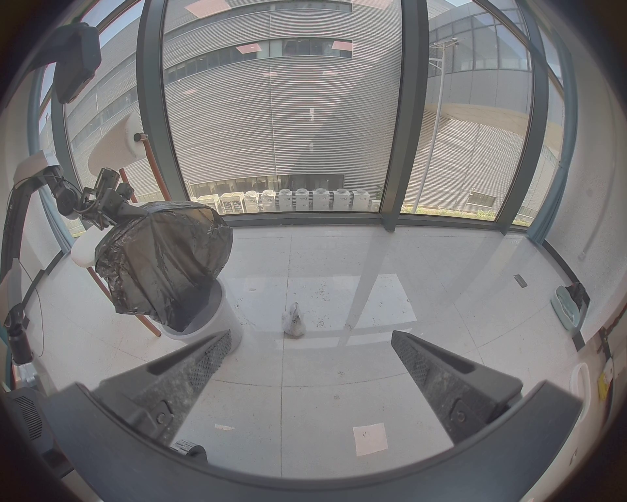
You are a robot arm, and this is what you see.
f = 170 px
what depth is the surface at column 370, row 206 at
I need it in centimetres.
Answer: 118.7 centimetres.
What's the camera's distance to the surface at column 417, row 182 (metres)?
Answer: 1.059 metres.
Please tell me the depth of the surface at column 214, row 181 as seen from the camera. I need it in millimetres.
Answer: 1008 millimetres.
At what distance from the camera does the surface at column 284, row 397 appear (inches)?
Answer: 16.7 inches.
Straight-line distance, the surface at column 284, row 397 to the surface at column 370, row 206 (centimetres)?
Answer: 120.9 centimetres.
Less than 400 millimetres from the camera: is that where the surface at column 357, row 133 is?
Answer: Nope.
